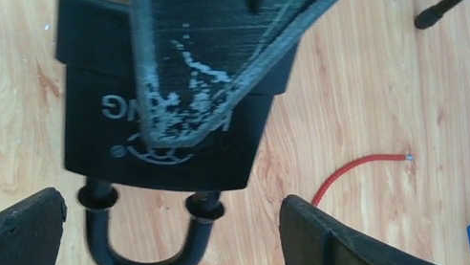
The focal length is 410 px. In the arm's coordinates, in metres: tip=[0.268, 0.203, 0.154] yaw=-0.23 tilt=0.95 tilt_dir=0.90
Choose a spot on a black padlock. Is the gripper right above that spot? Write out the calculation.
Black padlock: at (205, 168)
Where the gripper would land: (169, 199)
Error right in the image ≈ -0.012 m (as if seen from straight overhead; perspective puts the point's pixel right of the landing spot)
Error up in the image ≈ 0.015 m
Image right, in the arm's axes = (cos(yaw), sin(yaw)) = (cos(-0.23), sin(-0.23)) = (0.974, -0.228)
Image up, in the arm's axes = (-sin(yaw), cos(yaw)) = (0.228, 0.974)
Move = error right × image right + error up × image up = -0.012 × (0.974, -0.228) + 0.015 × (0.228, 0.974) = (-0.008, 0.017) m
Target = tip + move = (0.268, 0.203) + (-0.008, 0.017) = (0.260, 0.220) m
Length of the move = √((-0.008)² + 0.017²) = 0.019 m
Lined up (within 0.02 m)? 0.019 < 0.02, so yes
